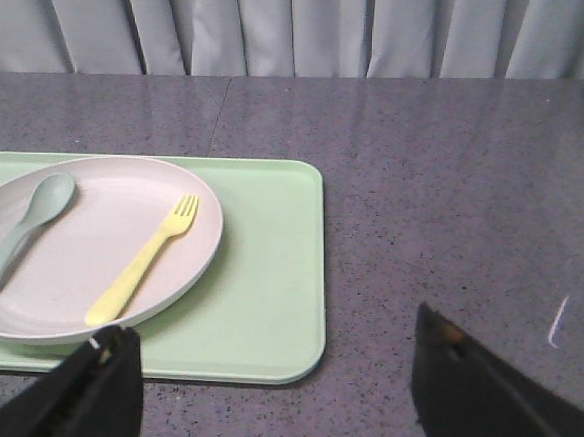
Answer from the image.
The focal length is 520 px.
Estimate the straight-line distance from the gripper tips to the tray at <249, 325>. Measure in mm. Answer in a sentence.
Measured at the fingertips, my distance to the tray at <249, 325> is 265 millimetres.

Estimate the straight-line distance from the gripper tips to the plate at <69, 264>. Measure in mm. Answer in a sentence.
Measured at the fingertips, my distance to the plate at <69, 264> is 353 millimetres.

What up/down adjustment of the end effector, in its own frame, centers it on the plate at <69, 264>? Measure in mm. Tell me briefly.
It's 117 millimetres down.

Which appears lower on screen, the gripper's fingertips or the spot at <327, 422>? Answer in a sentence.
In the image, the spot at <327, 422> appears lower than the gripper's fingertips.

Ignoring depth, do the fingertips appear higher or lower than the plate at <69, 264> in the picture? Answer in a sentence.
The fingertips are lower in the picture.

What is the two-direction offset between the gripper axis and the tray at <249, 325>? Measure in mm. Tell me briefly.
You'd move 15 millimetres left and 136 millimetres down.

